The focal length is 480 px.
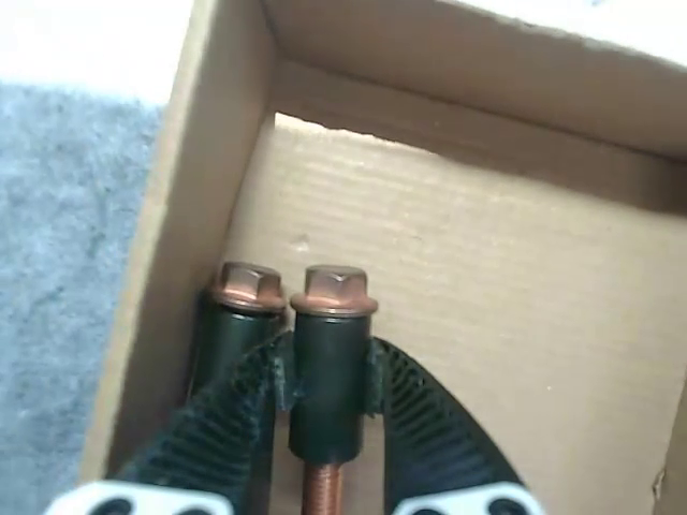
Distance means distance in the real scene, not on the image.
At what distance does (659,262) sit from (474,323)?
6.0 cm

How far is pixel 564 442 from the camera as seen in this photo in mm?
148

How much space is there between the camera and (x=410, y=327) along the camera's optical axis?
0.470 ft

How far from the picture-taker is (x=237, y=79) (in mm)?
107

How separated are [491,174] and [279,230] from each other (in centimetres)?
6.5

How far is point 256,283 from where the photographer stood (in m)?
0.122

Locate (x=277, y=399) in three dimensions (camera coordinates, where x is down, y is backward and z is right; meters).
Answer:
(0.032, -0.109, -0.018)

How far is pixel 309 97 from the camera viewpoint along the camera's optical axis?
0.457 ft

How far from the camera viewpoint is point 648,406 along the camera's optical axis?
15.0 cm

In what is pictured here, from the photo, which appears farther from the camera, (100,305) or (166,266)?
(100,305)

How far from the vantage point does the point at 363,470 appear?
0.143m

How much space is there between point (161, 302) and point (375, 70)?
0.262ft

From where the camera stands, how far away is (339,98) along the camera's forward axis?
5.51 inches

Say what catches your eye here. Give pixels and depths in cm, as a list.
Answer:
- cardboard box (183, 205): 9.5 cm
- sleeved bolt (324, 423): 11.3 cm

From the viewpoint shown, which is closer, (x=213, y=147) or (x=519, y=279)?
(x=213, y=147)

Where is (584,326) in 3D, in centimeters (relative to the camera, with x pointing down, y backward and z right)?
(2.1, -14.8, 6.9)

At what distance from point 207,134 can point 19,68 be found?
0.257 ft

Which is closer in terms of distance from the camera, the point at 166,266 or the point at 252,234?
the point at 166,266
